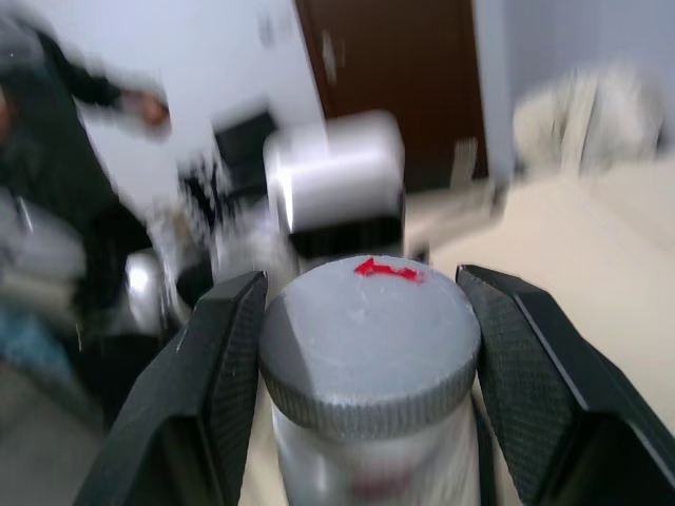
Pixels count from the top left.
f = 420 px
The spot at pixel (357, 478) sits three inches from the camera.
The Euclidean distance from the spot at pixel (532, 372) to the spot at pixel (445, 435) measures one inch.
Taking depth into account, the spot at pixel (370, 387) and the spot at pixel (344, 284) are one inch apart.
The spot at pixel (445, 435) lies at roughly three inches from the camera.
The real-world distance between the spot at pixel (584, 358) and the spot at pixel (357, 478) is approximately two inches.
